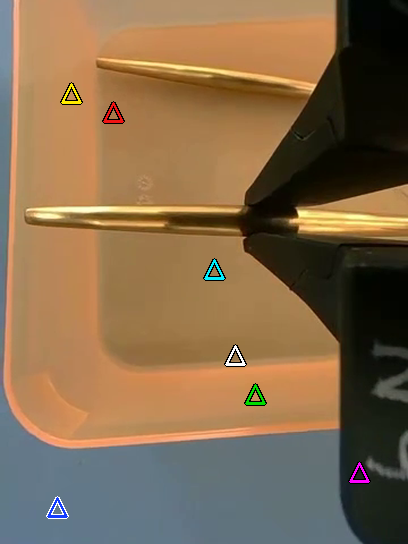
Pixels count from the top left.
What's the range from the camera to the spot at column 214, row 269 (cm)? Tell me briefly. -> Estimated at 17.0 centimeters.
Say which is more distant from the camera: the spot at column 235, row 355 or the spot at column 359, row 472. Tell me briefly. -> Probably the spot at column 235, row 355.
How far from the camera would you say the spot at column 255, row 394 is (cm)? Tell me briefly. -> I'd say 15.7 centimeters.
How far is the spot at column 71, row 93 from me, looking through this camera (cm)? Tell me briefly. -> It's 14.7 centimeters away.
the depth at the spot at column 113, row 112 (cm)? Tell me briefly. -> Looks like 17.4 centimeters.
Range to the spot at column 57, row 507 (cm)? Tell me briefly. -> That's 16.1 centimeters.
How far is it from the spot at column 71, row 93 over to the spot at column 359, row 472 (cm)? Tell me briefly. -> Roughly 16.1 centimeters in a straight line.
